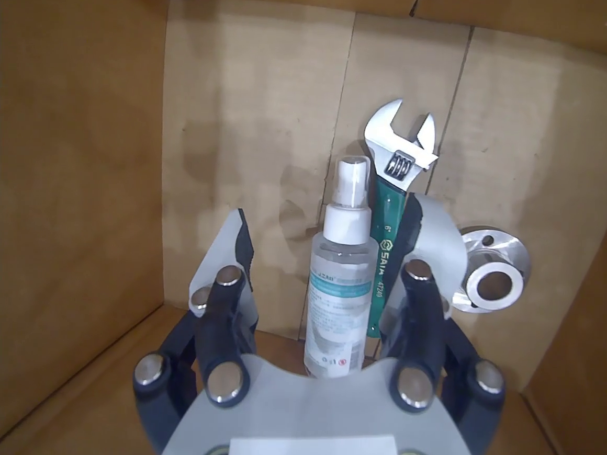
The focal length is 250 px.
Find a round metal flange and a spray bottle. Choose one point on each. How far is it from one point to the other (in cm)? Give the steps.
Round metal flange: at (494, 291), depth ≈ 13.6 cm
Spray bottle: at (343, 264), depth ≈ 12.1 cm
Gap across the image ≈ 8.9 cm
Depth gap = 13.6 - 12.1 = 1.5 cm
Total distance = √(gap across the image² + depth gap²) = √(8.9² + 1.5²) = 9.0 cm
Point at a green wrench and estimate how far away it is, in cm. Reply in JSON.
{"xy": [398, 157], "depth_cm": 13.7}
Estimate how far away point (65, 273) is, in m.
0.119
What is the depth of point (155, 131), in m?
0.156
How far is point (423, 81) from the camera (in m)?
0.132
